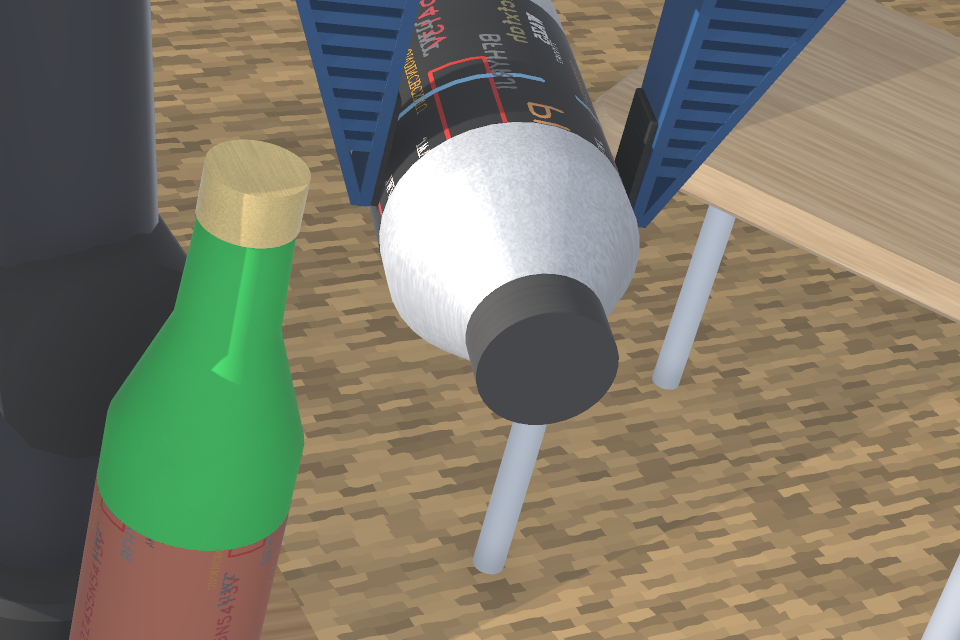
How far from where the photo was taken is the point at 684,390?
7.471 feet

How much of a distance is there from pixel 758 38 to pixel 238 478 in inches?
9.58

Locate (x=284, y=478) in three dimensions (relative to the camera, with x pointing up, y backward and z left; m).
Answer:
(-0.047, -0.673, 0.058)

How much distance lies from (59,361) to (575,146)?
26.4cm

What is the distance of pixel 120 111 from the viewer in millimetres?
669

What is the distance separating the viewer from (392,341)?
87.87 inches

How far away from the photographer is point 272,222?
62.5 centimetres

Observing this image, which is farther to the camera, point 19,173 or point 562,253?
point 19,173

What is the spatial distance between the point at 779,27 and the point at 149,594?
29.3cm

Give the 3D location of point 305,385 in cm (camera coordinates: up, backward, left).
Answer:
(-6.2, -214.0, 16.6)

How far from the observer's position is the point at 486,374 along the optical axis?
46.2cm

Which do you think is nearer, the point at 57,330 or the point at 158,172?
the point at 57,330

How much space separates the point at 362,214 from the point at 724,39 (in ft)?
6.364

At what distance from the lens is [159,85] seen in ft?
8.339

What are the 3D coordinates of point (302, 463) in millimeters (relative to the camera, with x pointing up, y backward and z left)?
(-130, -2042, 161)

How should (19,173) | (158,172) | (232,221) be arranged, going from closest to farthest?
(232,221) → (19,173) → (158,172)

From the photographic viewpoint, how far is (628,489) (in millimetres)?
2120

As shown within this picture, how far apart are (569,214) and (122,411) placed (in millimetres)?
234

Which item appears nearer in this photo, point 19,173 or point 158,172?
point 19,173

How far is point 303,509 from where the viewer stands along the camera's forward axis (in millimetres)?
1989

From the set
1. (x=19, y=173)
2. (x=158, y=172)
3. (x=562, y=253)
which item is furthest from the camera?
(x=158, y=172)

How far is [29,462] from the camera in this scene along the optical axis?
2.425 feet

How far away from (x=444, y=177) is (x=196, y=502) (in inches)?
8.47
